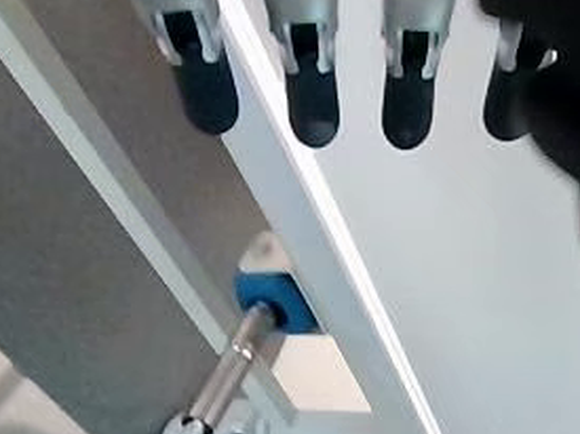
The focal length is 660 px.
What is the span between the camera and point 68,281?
0.717 m

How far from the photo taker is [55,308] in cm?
70.0

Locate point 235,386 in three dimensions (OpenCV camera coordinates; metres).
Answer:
(-0.030, 0.090, 0.349)

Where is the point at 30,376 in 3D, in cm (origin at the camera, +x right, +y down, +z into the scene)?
(-25.2, 15.8, 66.7)

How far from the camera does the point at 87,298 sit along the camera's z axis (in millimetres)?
732

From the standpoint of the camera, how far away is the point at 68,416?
0.692 metres

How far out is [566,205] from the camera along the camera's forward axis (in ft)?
0.771

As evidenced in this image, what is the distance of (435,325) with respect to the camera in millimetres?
301

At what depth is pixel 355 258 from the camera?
29.4cm

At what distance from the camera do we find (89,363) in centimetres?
72.1

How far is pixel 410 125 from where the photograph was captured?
19.5cm
